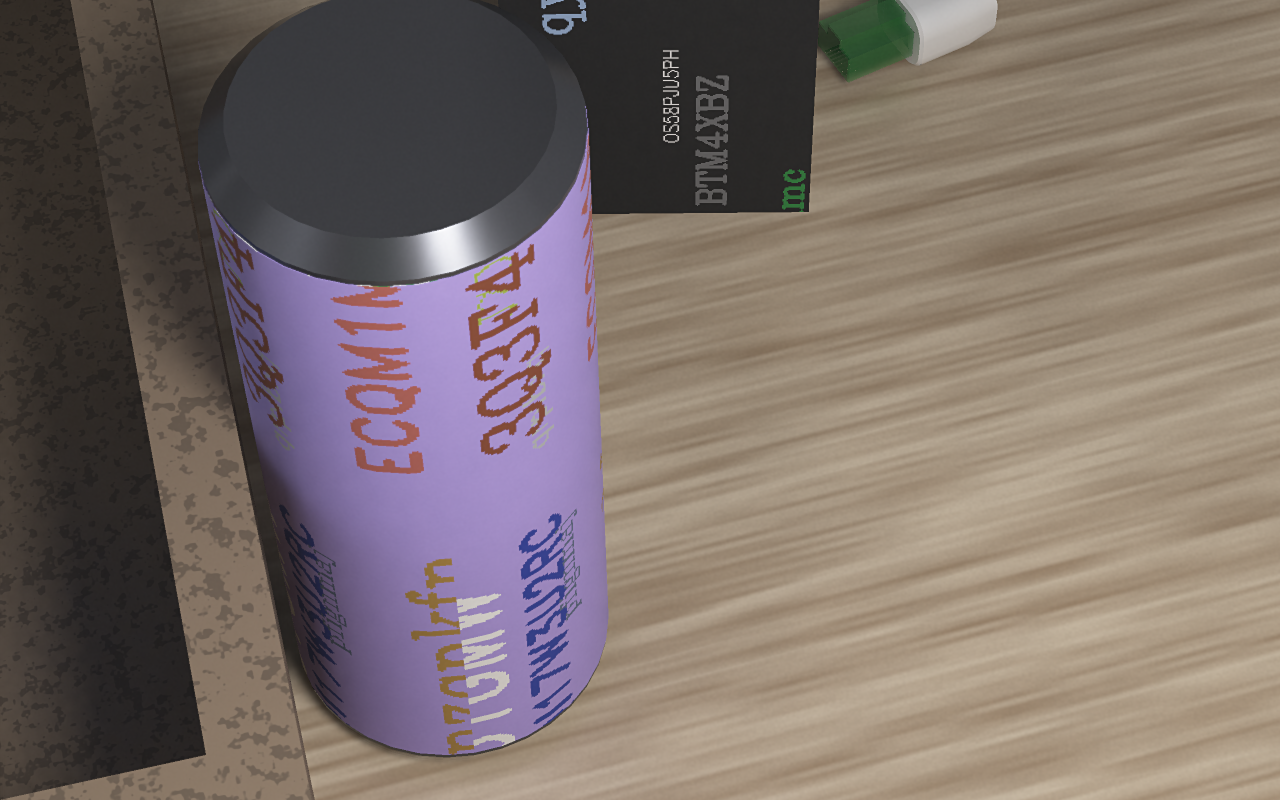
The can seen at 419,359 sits 39.5 centimetres from the camera.
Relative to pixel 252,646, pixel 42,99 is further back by 15.9 centimetres.
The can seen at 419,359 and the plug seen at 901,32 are 20.3 centimetres apart.
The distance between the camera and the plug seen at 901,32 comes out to 56.9 centimetres.
